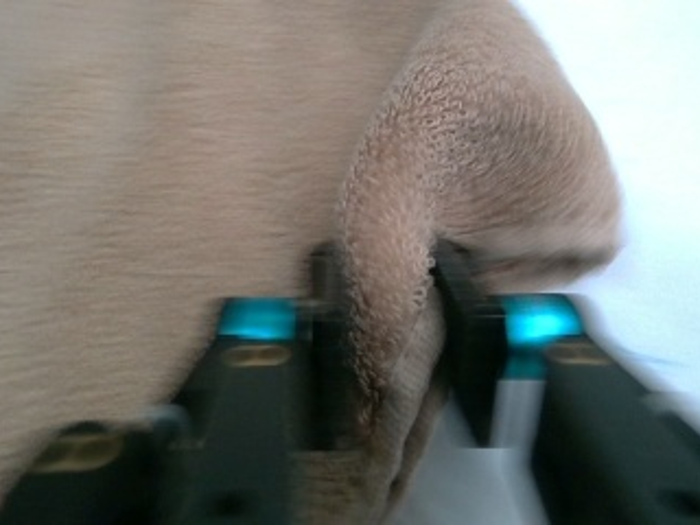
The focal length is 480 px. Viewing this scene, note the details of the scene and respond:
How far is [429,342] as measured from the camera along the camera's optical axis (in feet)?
0.29

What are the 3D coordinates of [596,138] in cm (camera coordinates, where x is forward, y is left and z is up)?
(10.2, -5.2, 2.6)

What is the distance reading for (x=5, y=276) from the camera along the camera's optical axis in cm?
12.0

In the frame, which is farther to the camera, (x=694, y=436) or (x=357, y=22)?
(x=357, y=22)

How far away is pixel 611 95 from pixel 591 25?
2.7cm

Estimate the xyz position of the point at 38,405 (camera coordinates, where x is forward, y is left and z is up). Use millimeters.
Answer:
(97, 65, -30)

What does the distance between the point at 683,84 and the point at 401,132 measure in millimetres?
79

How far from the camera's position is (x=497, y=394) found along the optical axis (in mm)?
77

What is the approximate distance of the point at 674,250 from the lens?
0.11 m

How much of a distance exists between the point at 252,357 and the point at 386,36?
4.91 inches

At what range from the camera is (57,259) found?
122 mm

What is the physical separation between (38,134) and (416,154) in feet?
0.42

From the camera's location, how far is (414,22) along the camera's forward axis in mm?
155

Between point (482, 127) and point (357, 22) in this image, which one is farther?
point (357, 22)

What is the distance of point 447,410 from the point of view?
0.09m

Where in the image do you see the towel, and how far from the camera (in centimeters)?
(92, 195), 13.3 centimeters

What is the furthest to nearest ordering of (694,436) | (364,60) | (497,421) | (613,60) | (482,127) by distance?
(364,60) > (613,60) > (482,127) > (497,421) > (694,436)

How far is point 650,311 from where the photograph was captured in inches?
4.04
